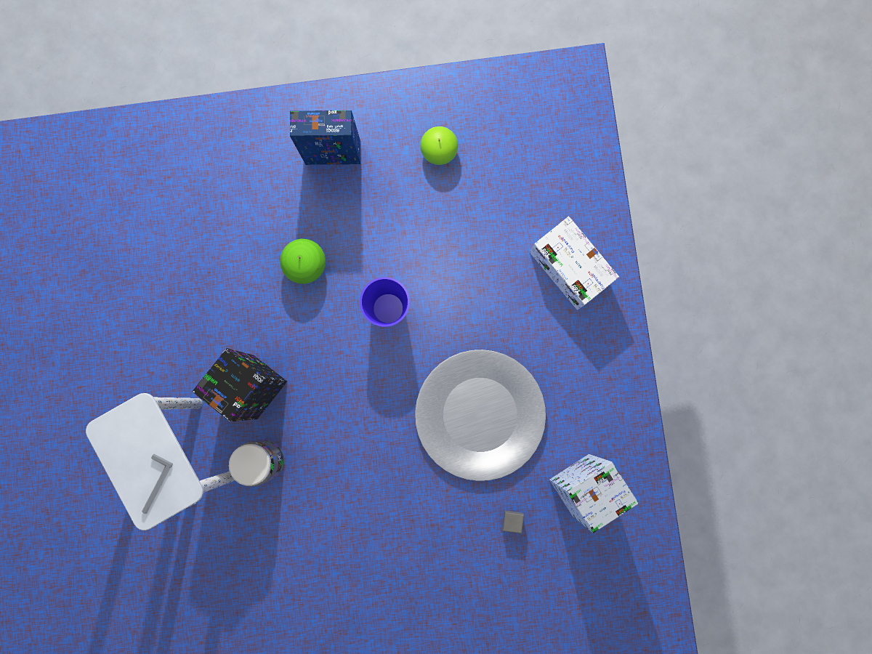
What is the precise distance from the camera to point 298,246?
142.3 cm

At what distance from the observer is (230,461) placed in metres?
1.340

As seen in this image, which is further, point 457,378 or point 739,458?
point 739,458

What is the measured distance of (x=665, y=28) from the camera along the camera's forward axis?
8.060 feet

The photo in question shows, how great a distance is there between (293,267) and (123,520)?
1.616 ft

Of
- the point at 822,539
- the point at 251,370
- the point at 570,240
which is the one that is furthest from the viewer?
the point at 822,539

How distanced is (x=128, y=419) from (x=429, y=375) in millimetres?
473

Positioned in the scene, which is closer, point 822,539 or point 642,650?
point 642,650

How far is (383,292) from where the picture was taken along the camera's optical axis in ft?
4.789

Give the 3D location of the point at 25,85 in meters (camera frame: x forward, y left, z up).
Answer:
(2.446, 1.112, 0.655)

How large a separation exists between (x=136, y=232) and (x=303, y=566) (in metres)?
0.610

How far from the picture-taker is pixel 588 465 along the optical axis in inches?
53.35

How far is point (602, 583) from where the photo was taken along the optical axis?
1.440 m

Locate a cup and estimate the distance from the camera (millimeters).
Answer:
(384, 301), 1475 millimeters

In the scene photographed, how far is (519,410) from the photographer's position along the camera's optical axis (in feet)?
4.783

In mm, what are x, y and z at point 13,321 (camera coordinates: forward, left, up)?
(1477, 692, 9)

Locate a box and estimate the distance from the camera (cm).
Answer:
(239, 386), 127.1 cm

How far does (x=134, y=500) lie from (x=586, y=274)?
735mm

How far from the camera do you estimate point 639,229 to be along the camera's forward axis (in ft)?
7.907
